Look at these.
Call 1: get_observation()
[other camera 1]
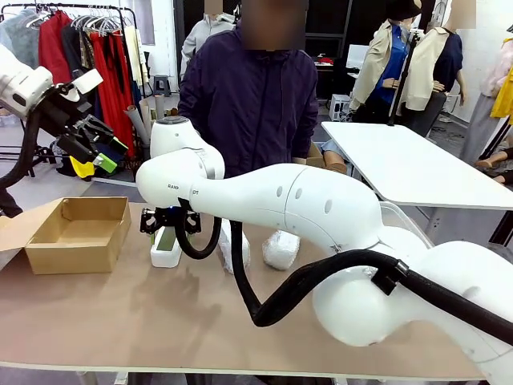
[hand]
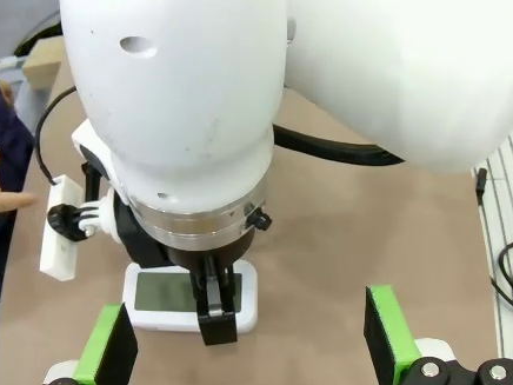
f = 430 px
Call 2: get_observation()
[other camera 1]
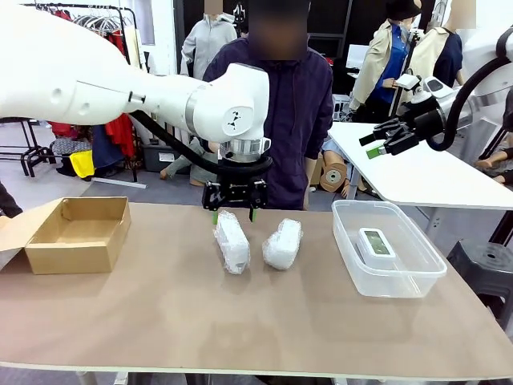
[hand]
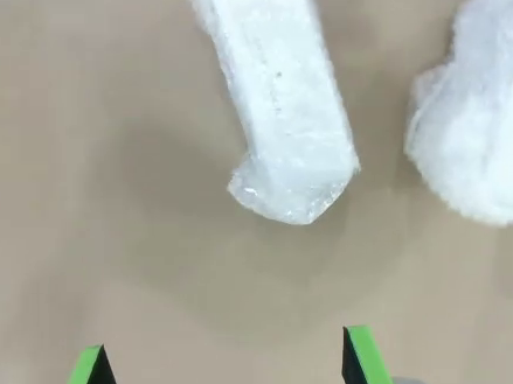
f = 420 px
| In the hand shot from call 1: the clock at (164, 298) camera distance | 0.41 meters. |
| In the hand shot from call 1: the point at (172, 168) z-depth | 0.17 meters. |
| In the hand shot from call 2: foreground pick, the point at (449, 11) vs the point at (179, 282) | The point at (449, 11). |
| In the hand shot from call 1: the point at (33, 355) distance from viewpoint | 0.43 meters. |
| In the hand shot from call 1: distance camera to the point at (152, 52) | 0.12 meters. |
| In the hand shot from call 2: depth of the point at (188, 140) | 0.31 meters. |
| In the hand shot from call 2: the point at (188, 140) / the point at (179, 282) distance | 0.12 meters. |
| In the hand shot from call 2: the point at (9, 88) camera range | 0.30 meters. |
